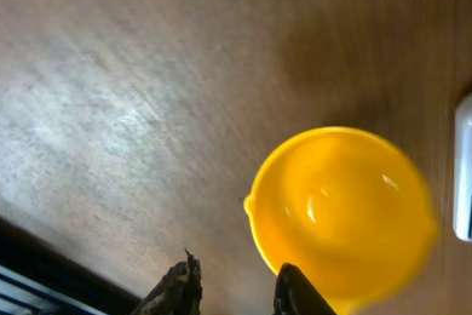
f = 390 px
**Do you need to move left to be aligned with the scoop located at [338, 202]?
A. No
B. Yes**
A

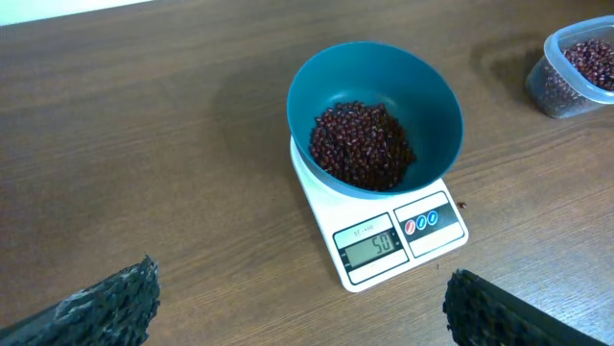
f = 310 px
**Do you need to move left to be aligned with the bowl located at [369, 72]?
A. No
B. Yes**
A

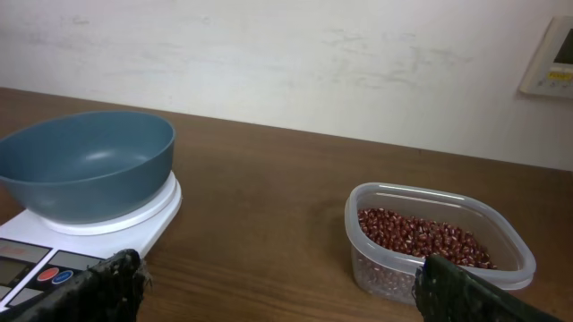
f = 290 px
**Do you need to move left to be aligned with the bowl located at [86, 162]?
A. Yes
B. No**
A

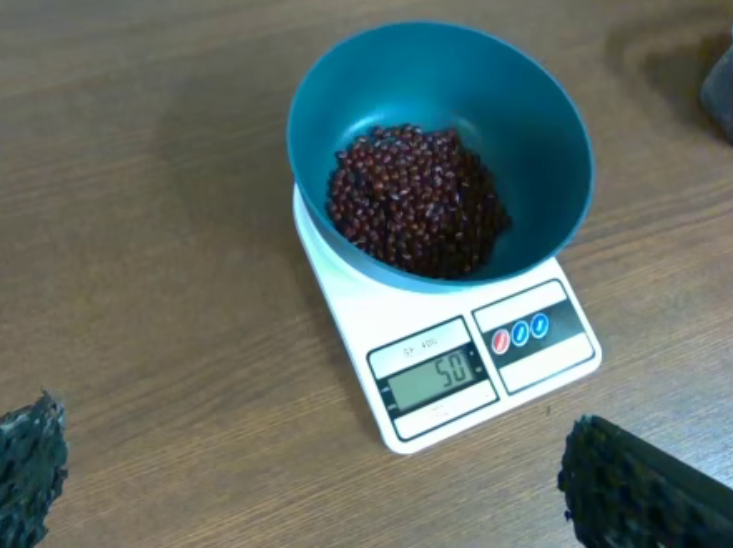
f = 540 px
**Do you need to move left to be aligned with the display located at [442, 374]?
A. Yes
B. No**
B

